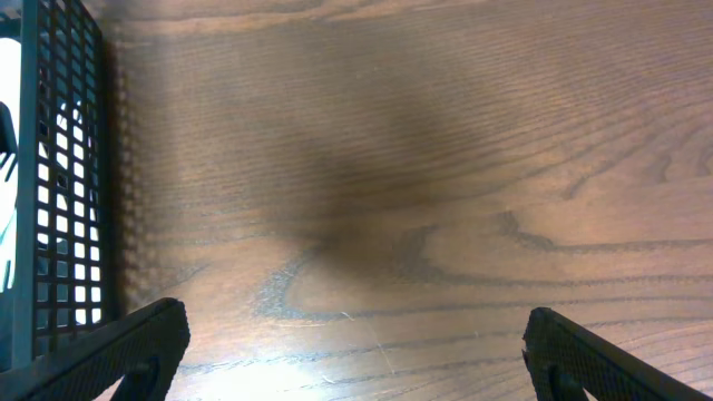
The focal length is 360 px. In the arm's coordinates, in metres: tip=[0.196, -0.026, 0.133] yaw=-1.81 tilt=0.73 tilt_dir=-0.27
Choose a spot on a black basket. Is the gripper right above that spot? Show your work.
Black basket: at (60, 296)
Spot straight below the gripper: (348, 318)
Gap right in the image ≈ -0.150 m
Gap up in the image ≈ 0.010 m
Image right, in the arm's axes = (cos(yaw), sin(yaw)) = (cos(-1.81), sin(-1.81)) = (-0.237, -0.972)
Image up, in the arm's axes = (-sin(yaw), cos(yaw)) = (0.972, -0.237)
Move = gap right · image right + gap up · image up = -0.150 · (-0.237, -0.972) + 0.010 · (0.972, -0.237) = (0.045, 0.143) m
Target = tip + move = (0.196, -0.026) + (0.045, 0.143) = (0.241, 0.117) m
Distance to move = √(0.045² + 0.143²) = 0.150 m
Lined up (within 0.02 m)? 0.150 ≥ 0.02, so no
